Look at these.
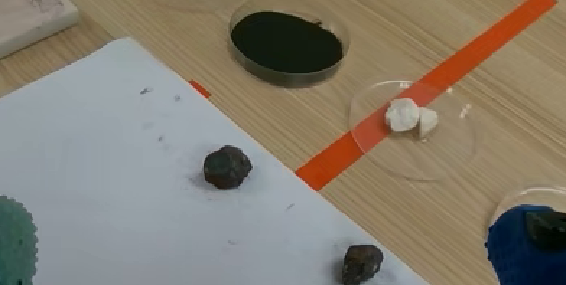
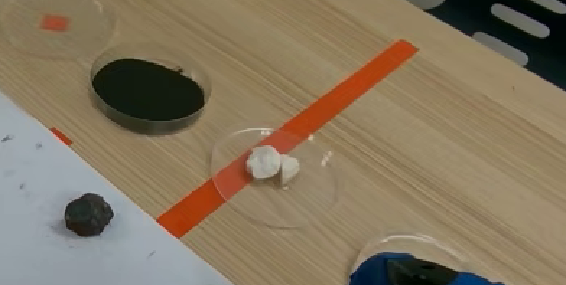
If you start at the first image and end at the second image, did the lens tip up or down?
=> up
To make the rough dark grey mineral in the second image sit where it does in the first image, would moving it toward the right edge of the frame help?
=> yes
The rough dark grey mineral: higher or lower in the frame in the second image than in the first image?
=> lower
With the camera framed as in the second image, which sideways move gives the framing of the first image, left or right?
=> left
